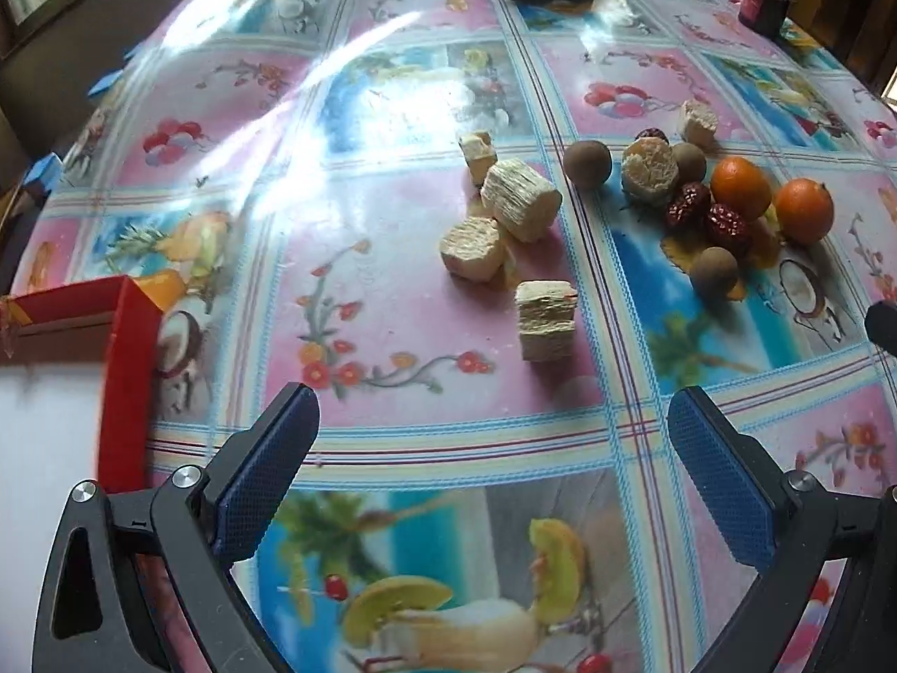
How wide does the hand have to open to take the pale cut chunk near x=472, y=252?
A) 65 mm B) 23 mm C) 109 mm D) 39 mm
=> B
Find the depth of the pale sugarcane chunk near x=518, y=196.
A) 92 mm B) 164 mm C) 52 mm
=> B
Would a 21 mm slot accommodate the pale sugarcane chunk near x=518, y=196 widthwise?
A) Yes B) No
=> B
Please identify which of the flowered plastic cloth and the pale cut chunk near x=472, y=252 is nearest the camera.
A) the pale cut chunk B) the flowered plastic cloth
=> B
